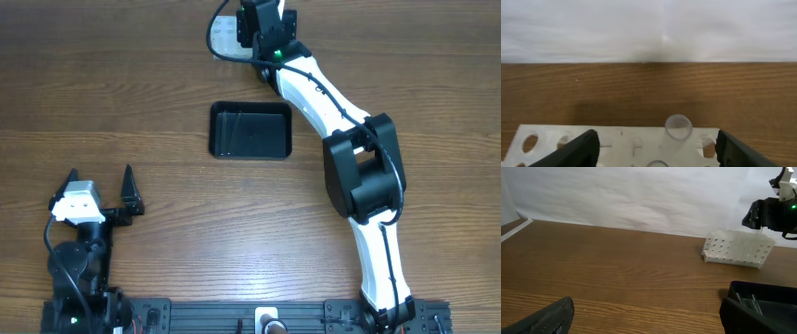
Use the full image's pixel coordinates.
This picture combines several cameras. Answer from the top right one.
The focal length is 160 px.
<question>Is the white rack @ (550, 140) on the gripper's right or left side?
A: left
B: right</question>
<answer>A</answer>
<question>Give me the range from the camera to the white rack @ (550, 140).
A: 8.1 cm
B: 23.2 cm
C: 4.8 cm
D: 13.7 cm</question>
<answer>D</answer>
